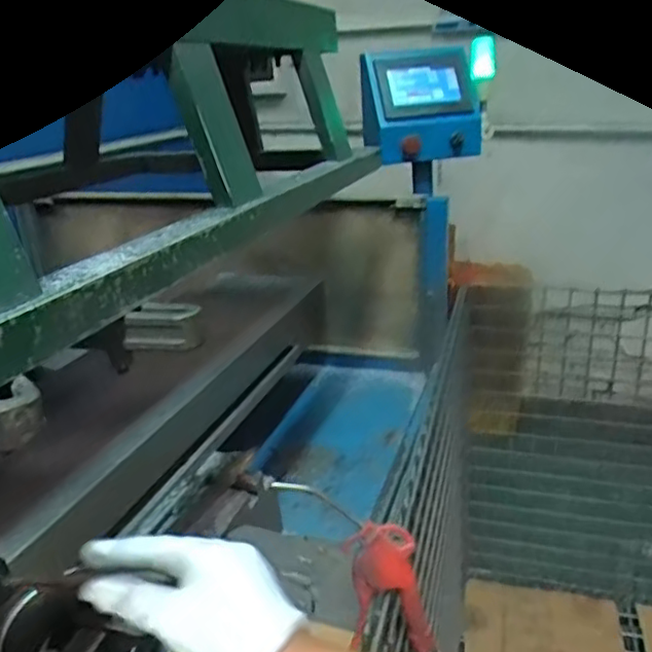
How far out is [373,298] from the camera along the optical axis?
1364mm

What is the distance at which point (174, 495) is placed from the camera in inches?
32.13

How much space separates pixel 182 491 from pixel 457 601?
0.886 m

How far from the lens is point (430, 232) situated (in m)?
1.221

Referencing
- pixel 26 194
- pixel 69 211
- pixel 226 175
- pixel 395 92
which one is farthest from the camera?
pixel 69 211

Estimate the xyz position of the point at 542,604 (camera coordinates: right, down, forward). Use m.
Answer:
(0.505, 0.649, 1.507)

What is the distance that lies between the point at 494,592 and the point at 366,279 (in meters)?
0.812

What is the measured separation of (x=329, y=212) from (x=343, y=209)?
0.104ft

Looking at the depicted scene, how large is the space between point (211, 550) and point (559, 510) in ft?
4.524

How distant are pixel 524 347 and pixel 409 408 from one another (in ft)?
0.931

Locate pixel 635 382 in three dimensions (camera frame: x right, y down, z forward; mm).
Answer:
(690, 125, 1442)

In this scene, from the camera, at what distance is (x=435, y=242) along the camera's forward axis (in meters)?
1.230

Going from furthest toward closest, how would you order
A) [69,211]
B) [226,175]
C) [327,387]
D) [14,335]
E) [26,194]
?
[69,211], [327,387], [26,194], [226,175], [14,335]

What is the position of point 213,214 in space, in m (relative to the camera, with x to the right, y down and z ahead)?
(-0.104, -0.103, 0.598)

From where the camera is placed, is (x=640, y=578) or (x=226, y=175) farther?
(x=640, y=578)

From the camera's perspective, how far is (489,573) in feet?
5.413

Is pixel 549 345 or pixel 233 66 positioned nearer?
pixel 233 66

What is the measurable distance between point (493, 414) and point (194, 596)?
133.7 cm

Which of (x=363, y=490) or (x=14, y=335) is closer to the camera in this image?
(x=14, y=335)

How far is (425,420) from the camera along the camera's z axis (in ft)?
4.789

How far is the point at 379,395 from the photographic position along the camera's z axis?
1.403 meters

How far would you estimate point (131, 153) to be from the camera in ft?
3.826

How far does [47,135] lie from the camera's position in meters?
1.040
